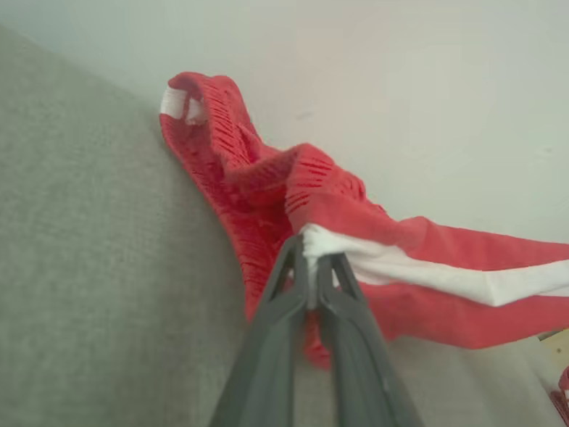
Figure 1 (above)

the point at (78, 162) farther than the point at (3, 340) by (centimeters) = 6.5
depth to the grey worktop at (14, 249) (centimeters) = 11.2
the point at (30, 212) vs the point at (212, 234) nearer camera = point at (30, 212)
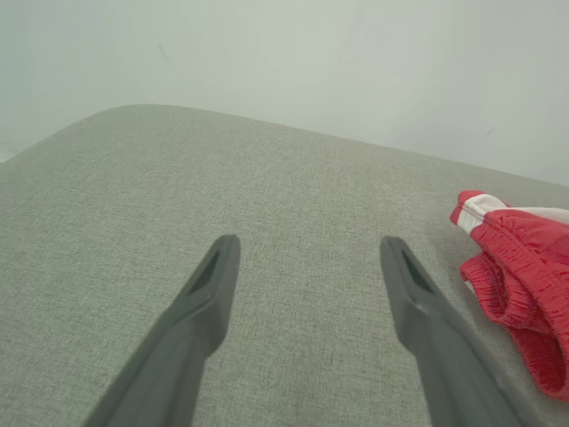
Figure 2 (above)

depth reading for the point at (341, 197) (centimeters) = 31.5
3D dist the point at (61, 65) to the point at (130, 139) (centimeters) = 45.2
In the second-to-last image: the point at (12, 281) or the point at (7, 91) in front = point at (12, 281)
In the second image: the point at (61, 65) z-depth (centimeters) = 68.7
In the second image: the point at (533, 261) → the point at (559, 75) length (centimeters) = 52.9
